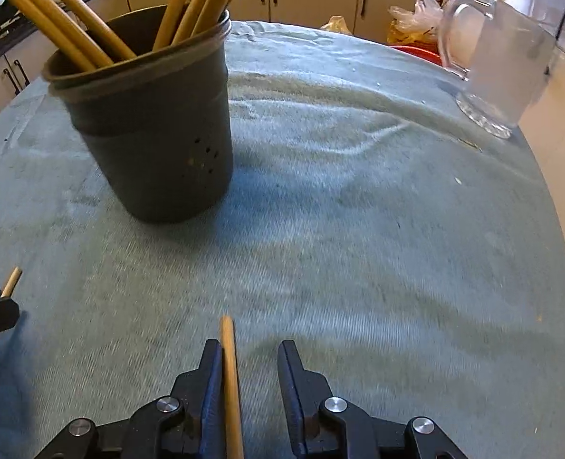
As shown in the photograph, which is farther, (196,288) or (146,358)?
(196,288)

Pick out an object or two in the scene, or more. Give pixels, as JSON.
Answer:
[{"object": "clear glass jug", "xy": [499, 69]}]

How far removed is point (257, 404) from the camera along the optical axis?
0.107 m

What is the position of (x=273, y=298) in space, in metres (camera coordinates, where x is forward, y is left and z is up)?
(0.134, 0.004, -0.032)

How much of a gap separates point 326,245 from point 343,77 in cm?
19.4

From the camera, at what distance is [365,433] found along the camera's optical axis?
61 millimetres

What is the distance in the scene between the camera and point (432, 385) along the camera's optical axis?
115mm

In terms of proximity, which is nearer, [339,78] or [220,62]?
[220,62]

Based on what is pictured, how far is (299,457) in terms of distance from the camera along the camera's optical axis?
0.060 meters

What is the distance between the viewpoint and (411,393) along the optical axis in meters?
0.112

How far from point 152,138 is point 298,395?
107 millimetres

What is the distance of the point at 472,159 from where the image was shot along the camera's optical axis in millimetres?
210

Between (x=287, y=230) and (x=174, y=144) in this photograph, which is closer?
(x=174, y=144)

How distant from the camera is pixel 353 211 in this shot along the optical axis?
6.50 inches

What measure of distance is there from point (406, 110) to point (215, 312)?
230 millimetres

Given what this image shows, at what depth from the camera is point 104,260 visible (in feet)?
0.452

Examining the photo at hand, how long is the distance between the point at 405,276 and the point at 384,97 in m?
0.174

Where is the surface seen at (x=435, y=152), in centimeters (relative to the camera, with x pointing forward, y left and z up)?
(20.5, -12.3, 6.5)
